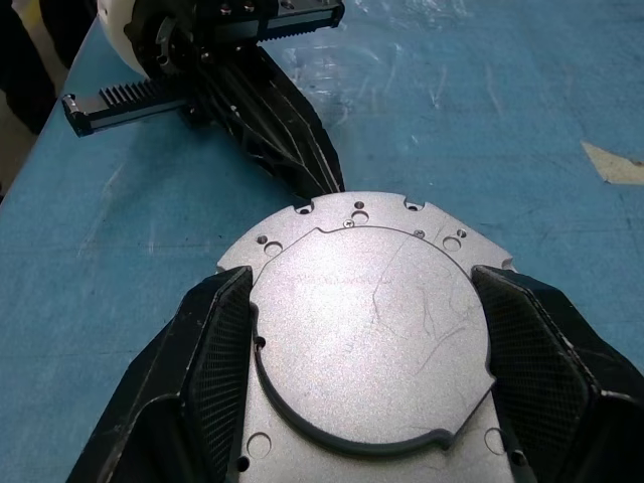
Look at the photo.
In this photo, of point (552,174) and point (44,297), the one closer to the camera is point (44,297).
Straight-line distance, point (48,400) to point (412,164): six inches.
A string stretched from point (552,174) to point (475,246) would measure four inches.
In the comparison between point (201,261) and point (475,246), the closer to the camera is point (475,246).
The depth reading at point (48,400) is five inches.
